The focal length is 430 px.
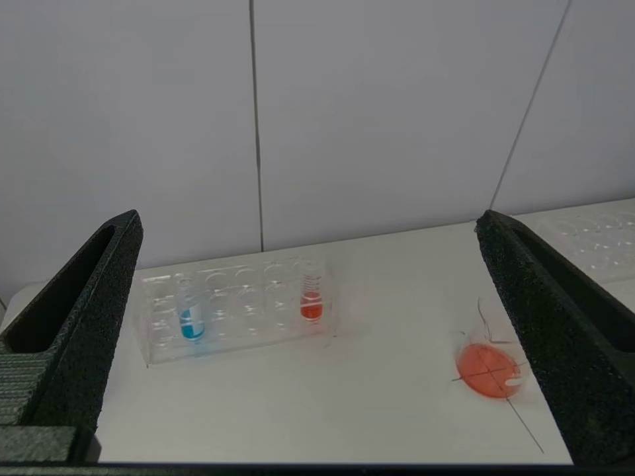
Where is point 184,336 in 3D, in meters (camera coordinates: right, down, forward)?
(-0.164, 0.120, 0.509)

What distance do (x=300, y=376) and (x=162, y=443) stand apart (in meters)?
0.17

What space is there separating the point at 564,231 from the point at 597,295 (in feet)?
2.05

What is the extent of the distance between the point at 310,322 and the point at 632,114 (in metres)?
0.60

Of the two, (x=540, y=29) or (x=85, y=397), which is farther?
(x=540, y=29)

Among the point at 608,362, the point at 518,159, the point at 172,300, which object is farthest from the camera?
the point at 518,159

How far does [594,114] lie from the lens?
2.235 ft

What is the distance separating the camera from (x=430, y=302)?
0.62 meters

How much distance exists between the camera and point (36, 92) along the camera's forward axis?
0.43 m

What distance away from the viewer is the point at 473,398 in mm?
510

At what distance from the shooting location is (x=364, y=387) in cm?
51.3

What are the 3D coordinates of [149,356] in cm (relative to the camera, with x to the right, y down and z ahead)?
(-21.1, 14.8, 51.7)

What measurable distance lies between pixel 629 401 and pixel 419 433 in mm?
449

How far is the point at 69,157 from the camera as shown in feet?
1.60

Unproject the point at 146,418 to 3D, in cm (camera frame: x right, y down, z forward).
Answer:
(-19.4, 20.5, 46.5)

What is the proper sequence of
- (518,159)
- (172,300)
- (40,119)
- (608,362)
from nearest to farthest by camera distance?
(608,362)
(40,119)
(172,300)
(518,159)

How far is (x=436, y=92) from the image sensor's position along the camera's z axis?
0.58 meters

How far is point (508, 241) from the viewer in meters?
0.11

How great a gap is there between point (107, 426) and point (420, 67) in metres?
0.57

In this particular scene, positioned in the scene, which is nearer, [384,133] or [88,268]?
[88,268]

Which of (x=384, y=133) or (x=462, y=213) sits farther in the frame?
(x=462, y=213)

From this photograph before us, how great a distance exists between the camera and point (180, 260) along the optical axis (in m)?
0.63

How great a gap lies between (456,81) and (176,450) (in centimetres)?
56.1
